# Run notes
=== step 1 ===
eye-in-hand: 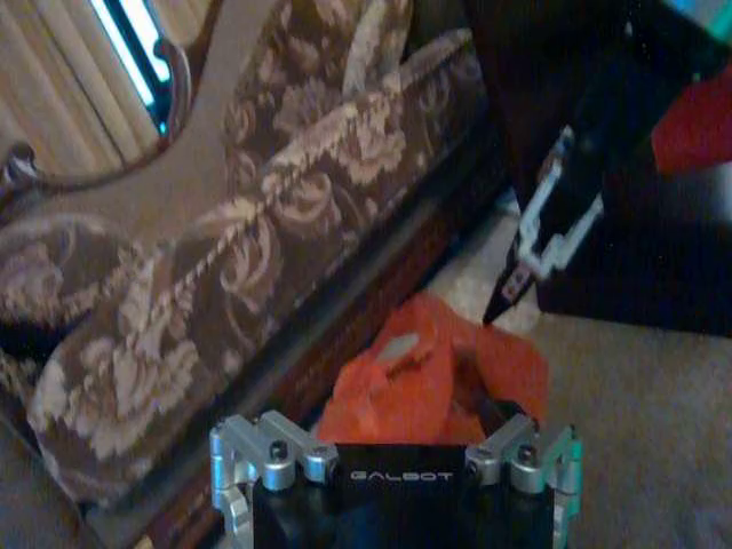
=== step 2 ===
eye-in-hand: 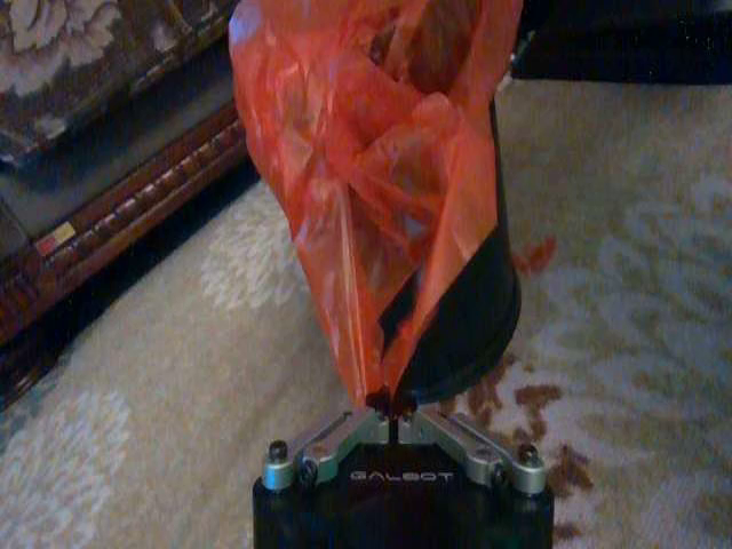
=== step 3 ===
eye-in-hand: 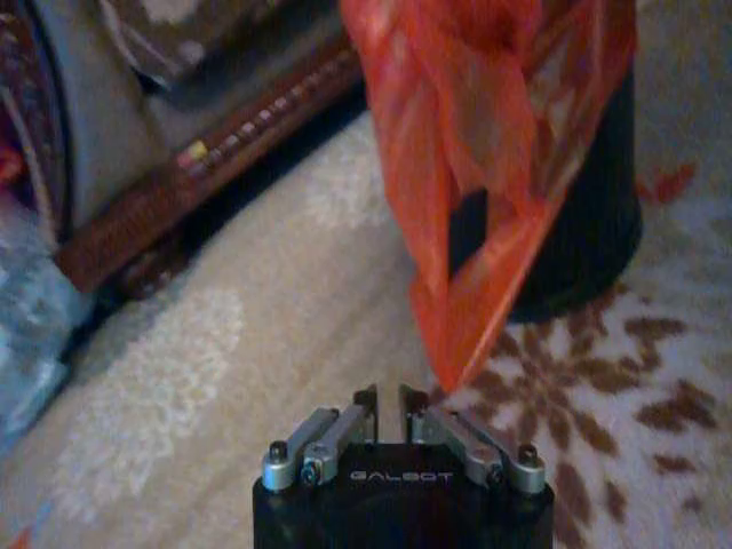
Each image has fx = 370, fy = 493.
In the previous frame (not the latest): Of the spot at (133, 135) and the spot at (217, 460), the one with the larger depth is the spot at (133, 135).
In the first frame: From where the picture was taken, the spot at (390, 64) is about 126.2 centimetres away.
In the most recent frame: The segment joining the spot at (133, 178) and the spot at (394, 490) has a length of 79.0 centimetres.
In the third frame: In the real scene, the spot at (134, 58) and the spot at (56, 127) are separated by 17.4 centimetres, point to point.
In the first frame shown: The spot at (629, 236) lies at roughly 63.2 centimetres from the camera.
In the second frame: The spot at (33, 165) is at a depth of 61.1 centimetres.
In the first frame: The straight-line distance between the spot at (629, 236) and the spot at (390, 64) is 88.2 centimetres.
